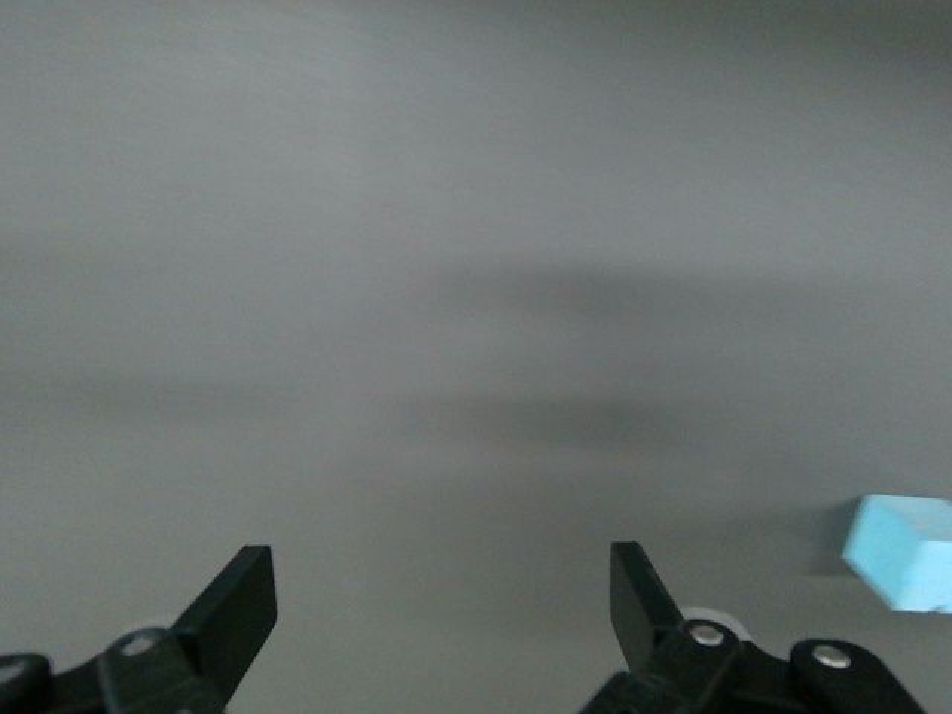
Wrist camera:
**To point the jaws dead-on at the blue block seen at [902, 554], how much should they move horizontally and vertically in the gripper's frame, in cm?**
right: 30.8 centimetres, down: 9.3 centimetres

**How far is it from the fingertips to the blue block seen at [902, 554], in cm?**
roughly 39.7 centimetres

